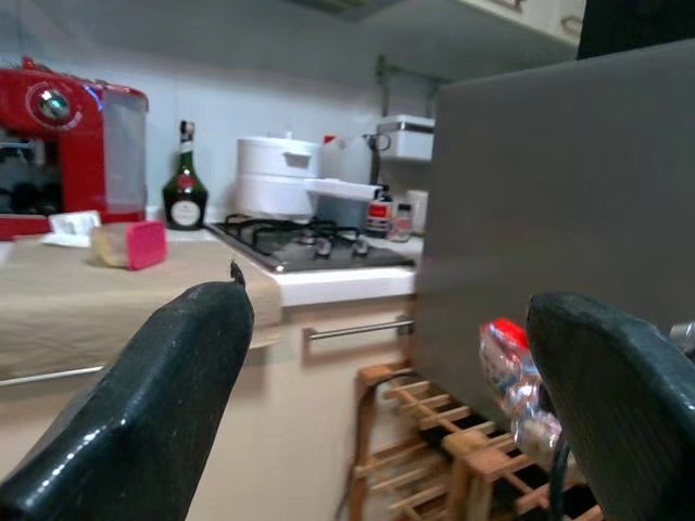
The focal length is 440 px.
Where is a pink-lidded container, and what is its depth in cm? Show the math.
Location: (124, 244)
Opposite edges: (127, 222), (130, 268)
Span in the image = sqrt((130 - 127)**2 + (268 - 222)**2) = 46 px
True span ~ 6.2 cm
Depth = focal length * true span / span in the image = 440 * 6.2 / 46 = 59.3 cm
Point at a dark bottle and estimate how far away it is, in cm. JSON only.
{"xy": [185, 194], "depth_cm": 95.0}
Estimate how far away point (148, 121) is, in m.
0.995
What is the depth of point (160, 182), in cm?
103.8
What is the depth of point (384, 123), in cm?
125.4
